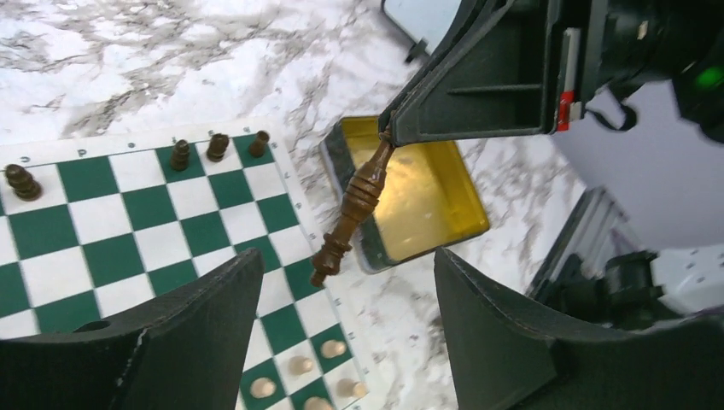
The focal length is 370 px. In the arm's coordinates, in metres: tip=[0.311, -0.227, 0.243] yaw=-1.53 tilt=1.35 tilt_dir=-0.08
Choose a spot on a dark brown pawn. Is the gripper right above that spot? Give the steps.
Dark brown pawn: at (219, 138)
Going straight down, the gripper lands at: (305, 282)
Error right in the picture ≈ -0.046 m
Error up in the picture ≈ 0.160 m
Picture right, in the arm's axes = (cos(yaw), sin(yaw)) = (cos(-1.53), sin(-1.53)) = (0.041, -0.999)
Picture up, in the arm's axes = (-sin(yaw), cos(yaw)) = (0.999, 0.041)
Move = error right · picture right + error up · picture up = -0.046 · (0.041, -0.999) + 0.160 · (0.999, 0.041) = (0.158, 0.053) m
Target = tip + move = (0.311, -0.227) + (0.158, 0.053) = (0.469, -0.174) m
Length of the move = √(0.158² + 0.053²) = 0.167 m
Lined up (within 0.02 m)? 0.167 ≥ 0.02, so no
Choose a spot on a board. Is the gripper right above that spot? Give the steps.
Board: at (131, 225)
Going straight down, the gripper lands at: (305, 282)
Error right in the picture ≈ -0.098 m
Error up in the picture ≈ 0.076 m
Picture right, in the arm's axes = (cos(yaw), sin(yaw)) = (cos(-1.53), sin(-1.53)) = (0.041, -0.999)
Picture up, in the arm's axes = (-sin(yaw), cos(yaw)) = (0.999, 0.041)
Move = error right · picture right + error up · picture up = -0.098 · (0.041, -0.999) + 0.076 · (0.999, 0.041) = (0.072, 0.101) m
Target = tip + move = (0.311, -0.227) + (0.072, 0.101) = (0.383, -0.126) m
Length of the move = √(0.072² + 0.101²) = 0.124 m
Lined up (within 0.02 m)? 0.124 ≥ 0.02, so no
